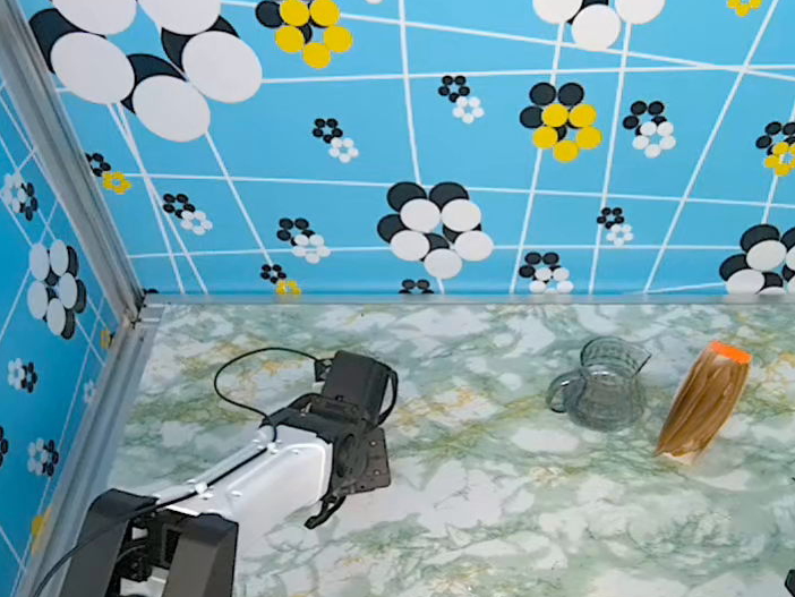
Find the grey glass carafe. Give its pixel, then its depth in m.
(606, 392), 1.036 m
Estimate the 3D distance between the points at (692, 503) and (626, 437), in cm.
12.0
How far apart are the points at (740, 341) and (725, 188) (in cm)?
21.4
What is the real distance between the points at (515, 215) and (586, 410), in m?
0.30
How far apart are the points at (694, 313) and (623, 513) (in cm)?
35.8
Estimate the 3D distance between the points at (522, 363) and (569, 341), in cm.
7.7
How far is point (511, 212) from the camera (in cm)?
116.3
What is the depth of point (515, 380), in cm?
114.2
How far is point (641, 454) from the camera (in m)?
1.06
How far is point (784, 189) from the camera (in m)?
1.12
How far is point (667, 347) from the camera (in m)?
1.18
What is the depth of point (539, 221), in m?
1.18
